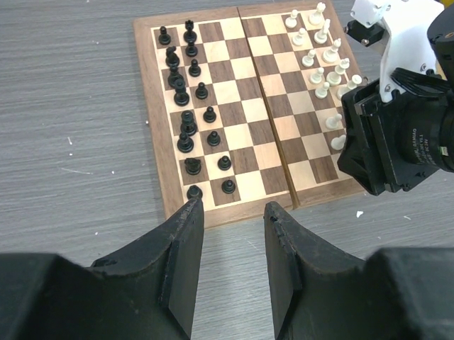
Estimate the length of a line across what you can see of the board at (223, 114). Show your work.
Physical span ≈ 14.2 cm
Edge pixels: (150, 127), (265, 107)
Span in the image = sqrt((265 - 150)^2 + (127 - 107)^2) = 117 px
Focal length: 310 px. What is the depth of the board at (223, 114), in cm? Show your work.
Distance = focal length * physical span / span in the image = 310 * 14.2 / 117 = 37.6 cm
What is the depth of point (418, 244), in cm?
38.3
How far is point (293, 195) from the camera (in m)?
0.36
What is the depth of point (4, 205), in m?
0.34
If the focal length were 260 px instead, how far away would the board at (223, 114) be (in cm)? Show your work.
Distance = focal length * physical span / span in the image = 260 * 14.2 / 117 = 31.6 cm
